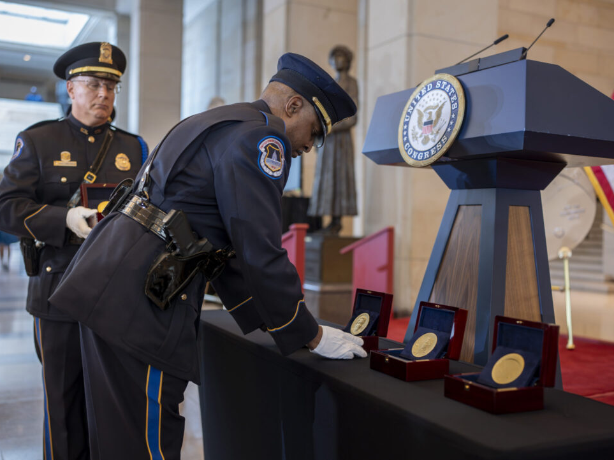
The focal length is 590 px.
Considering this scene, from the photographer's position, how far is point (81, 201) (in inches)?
85.9

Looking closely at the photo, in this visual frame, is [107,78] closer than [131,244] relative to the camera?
No

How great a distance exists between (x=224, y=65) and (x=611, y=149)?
12.9 meters

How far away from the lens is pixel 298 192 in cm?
828

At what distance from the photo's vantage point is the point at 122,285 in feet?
4.50

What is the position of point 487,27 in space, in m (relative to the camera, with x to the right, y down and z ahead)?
(1.80, -2.03, 5.92)

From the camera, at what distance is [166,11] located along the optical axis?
1201 cm

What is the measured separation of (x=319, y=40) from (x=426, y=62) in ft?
10.4

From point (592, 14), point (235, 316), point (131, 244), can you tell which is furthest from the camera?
point (592, 14)

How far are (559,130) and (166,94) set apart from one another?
11.5 meters

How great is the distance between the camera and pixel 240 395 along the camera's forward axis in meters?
1.79

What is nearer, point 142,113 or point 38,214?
point 38,214

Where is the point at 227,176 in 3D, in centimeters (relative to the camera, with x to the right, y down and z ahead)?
(-18, -12, 134)

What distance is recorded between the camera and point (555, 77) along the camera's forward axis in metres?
1.46

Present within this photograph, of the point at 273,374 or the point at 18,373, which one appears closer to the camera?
the point at 273,374

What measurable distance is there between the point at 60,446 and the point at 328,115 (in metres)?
1.42

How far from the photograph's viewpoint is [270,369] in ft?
5.27

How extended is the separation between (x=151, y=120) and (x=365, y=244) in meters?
7.90

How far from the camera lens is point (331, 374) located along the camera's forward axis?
4.37ft

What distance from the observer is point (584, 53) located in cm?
923

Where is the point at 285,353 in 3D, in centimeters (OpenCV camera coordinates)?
(-5, 29, 141)

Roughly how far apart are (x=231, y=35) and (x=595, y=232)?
8683 mm

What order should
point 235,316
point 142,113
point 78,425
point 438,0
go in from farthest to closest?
1. point 142,113
2. point 438,0
3. point 78,425
4. point 235,316
